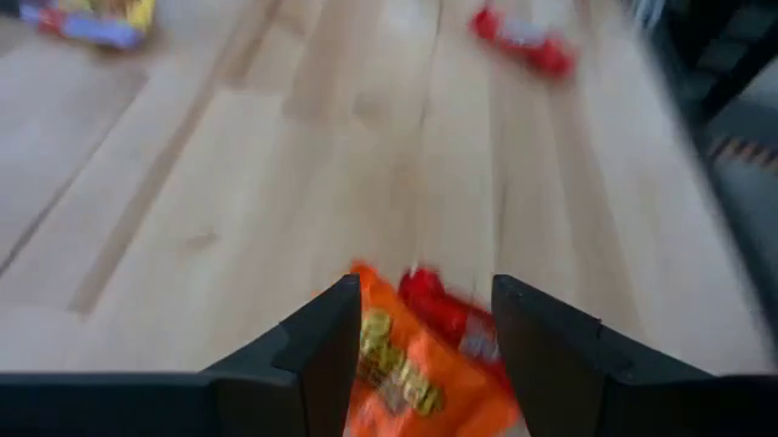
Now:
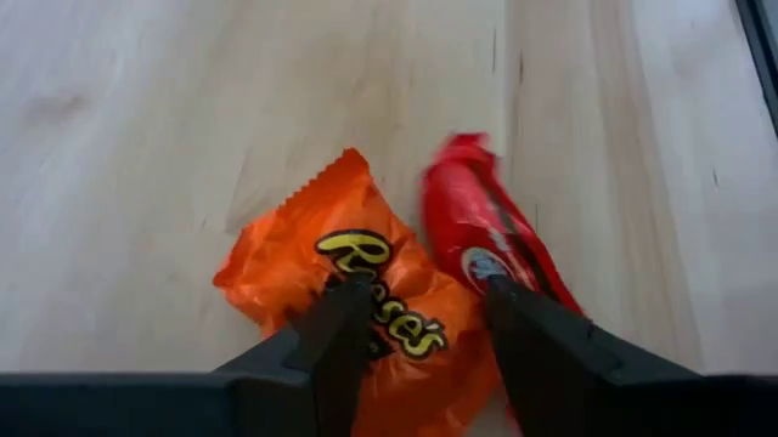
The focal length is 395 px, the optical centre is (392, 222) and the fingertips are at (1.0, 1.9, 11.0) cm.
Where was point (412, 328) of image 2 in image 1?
[418, 393]
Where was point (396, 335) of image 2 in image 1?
[407, 399]
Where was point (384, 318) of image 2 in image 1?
[400, 382]
